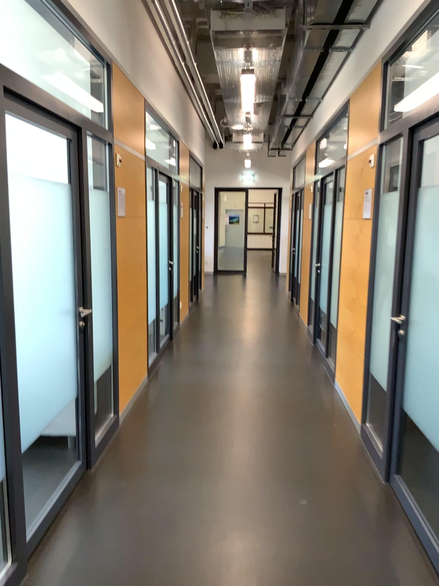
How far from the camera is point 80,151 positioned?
8.87ft

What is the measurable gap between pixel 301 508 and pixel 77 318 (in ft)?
5.42

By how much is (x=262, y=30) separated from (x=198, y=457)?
3417 millimetres

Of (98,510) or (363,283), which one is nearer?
(98,510)

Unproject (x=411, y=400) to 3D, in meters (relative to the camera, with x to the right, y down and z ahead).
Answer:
(1.11, 0.66, 2.80)

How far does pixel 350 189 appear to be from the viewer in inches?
154

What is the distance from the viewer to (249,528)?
2475mm

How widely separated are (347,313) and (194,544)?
89.0 inches

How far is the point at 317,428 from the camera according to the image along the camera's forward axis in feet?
12.1

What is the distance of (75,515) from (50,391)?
3.31ft

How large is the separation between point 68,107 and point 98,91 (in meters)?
1.40

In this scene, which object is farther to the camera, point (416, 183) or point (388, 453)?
point (388, 453)

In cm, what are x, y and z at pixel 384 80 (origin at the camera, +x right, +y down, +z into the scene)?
(107, -133, 313)

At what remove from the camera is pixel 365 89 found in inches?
142

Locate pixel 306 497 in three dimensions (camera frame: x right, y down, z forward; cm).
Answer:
(50, 119, 276)

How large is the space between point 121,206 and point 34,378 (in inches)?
54.3

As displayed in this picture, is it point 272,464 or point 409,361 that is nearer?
point 409,361

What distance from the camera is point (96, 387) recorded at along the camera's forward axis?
10.6 ft

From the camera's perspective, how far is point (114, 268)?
144 inches

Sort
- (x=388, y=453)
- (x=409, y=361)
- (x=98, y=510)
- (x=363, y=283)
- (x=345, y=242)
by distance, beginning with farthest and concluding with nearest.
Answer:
(x=345, y=242) > (x=363, y=283) > (x=388, y=453) > (x=409, y=361) > (x=98, y=510)

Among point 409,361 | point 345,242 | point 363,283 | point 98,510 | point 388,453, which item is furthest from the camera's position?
point 345,242

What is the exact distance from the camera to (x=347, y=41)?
3865mm

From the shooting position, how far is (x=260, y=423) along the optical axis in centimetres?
375
